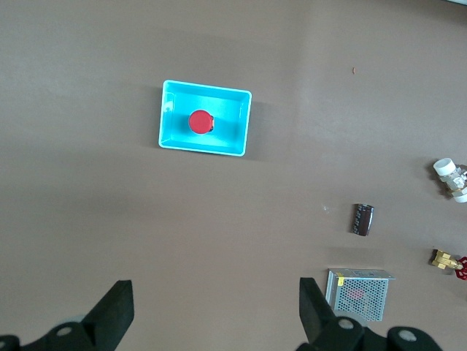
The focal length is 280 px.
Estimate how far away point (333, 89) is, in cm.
54.5
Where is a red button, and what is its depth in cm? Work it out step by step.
Pixel: (201, 121)
Edge pixels: (188, 121), (213, 121)
Size in pixels = 213 − 188 = 25 px
Real size ≈ 4.0 cm
Depth = focal length × real size ÷ size in pixels = 280 × 4.0 ÷ 25 = 44.8 cm
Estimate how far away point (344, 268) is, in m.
0.61
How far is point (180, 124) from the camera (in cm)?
53.4
